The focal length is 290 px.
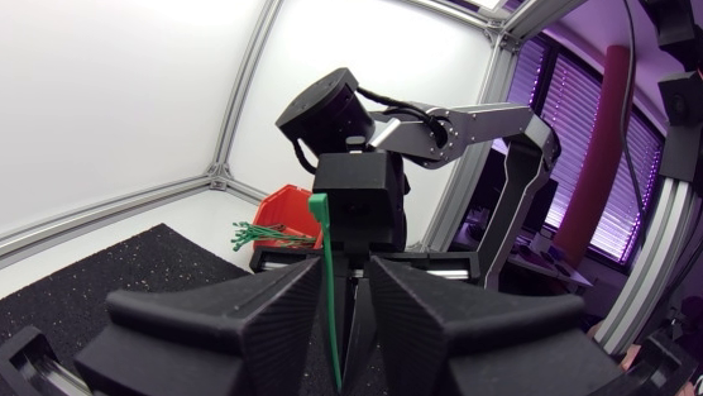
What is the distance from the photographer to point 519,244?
1.644 metres

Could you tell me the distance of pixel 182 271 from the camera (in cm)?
42.4

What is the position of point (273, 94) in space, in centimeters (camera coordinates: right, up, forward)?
(-24.0, 32.0, 82.3)

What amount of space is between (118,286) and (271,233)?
327mm

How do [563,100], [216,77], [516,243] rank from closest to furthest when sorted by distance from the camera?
[216,77]
[516,243]
[563,100]

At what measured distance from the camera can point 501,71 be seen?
27.13 inches

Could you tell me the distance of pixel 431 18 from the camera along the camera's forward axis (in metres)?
0.709

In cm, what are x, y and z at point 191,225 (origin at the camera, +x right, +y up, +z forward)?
(-37.3, -6.8, 59.5)

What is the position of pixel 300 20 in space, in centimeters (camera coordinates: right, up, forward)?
(-15.7, 54.9, 76.0)

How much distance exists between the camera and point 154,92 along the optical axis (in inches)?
19.89

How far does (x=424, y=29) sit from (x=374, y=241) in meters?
0.779

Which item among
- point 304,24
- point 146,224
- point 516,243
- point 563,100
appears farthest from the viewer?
point 563,100

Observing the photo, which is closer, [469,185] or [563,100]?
[469,185]

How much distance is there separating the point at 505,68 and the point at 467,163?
1.013 ft

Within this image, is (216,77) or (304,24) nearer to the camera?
(216,77)

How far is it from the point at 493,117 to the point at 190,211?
27.25 inches

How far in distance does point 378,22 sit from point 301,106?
0.708 metres

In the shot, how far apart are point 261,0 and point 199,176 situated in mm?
593

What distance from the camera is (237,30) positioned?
68.6cm

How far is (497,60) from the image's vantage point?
0.683 meters

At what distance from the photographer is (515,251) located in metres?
1.488

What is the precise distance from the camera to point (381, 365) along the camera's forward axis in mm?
395

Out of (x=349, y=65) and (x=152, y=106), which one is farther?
(x=349, y=65)
